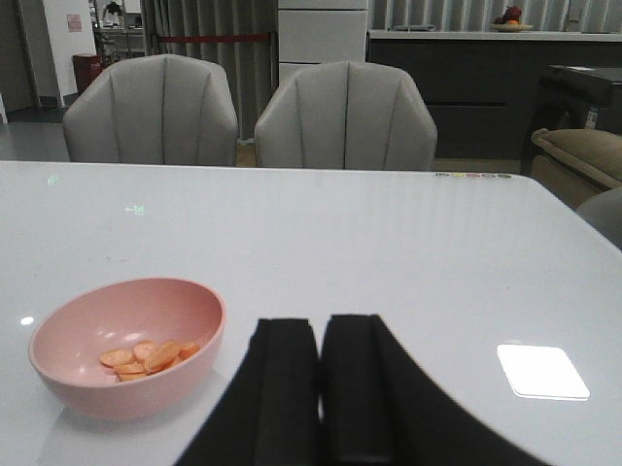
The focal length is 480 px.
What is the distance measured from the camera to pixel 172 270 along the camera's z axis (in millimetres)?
545

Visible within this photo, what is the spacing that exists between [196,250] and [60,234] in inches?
7.62

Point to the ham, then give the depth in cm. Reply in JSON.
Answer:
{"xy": [146, 356], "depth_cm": 38.6}

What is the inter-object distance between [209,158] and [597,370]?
111.3cm

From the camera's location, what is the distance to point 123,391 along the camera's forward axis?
295 mm

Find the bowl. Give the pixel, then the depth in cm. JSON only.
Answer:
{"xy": [126, 345], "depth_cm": 39.1}

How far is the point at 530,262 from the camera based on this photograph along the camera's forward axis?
57.1 centimetres

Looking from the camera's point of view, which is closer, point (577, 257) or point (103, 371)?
point (103, 371)

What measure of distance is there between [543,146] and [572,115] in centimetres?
31.8

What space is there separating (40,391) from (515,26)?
133.88 inches

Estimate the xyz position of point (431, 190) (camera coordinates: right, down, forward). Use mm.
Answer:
(205, -51, 803)

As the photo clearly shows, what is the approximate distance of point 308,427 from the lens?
0.082m

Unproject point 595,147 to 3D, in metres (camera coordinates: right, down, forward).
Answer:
(0.808, -0.209, 1.360)

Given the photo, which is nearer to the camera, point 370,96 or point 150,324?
point 150,324

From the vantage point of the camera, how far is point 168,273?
1.771ft

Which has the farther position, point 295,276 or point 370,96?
point 370,96

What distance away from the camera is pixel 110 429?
1.092 ft

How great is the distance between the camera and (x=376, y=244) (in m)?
0.614

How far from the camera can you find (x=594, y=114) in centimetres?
162.4
